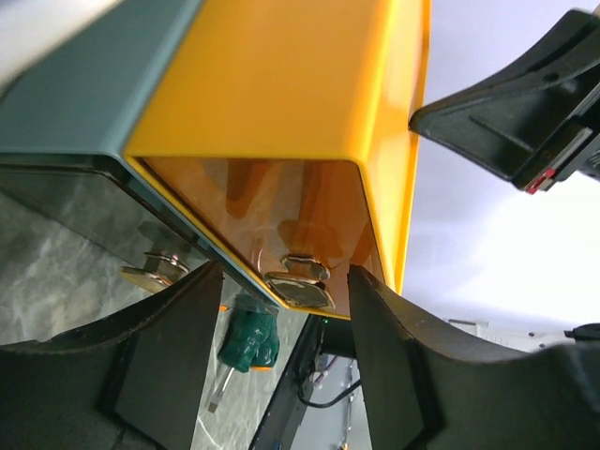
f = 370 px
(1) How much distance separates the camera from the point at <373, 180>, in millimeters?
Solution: 93 millimeters
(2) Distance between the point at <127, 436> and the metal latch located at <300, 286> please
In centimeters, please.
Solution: 9.8 centimeters
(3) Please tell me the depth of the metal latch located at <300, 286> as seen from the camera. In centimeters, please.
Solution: 16.4 centimeters
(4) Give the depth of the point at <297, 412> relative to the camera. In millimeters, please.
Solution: 521 millimeters
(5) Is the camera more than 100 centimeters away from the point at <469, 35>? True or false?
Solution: false
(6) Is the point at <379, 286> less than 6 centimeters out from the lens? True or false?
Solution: false
